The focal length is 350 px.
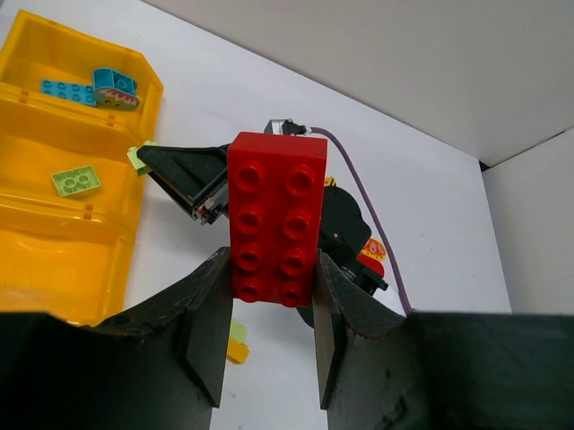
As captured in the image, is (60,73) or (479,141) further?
(479,141)

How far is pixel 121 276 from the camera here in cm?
41.6

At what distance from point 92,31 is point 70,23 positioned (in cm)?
3.0

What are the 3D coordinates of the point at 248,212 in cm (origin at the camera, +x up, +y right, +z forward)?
(0.2, -1.2, 11.5)

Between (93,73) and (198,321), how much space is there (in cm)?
51.2

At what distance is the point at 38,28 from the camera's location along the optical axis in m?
0.43

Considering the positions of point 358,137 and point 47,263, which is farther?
point 358,137

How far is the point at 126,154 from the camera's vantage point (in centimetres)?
47.4

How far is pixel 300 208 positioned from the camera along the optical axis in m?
0.12

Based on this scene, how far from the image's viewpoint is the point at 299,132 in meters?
0.41

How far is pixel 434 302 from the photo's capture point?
2.373ft

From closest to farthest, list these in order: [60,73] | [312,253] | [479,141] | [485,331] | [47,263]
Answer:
[485,331] < [312,253] < [47,263] < [60,73] < [479,141]

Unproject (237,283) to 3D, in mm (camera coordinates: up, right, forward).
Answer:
(-26, -19, 138)

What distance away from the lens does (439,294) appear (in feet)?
2.43

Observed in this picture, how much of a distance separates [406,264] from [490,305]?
271 millimetres

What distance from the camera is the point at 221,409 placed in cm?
45.3

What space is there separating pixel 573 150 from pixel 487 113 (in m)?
0.23

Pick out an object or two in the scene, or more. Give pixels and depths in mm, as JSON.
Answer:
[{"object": "printed block", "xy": [117, 88], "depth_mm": 489}, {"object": "flat plate", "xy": [67, 90], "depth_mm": 469}]
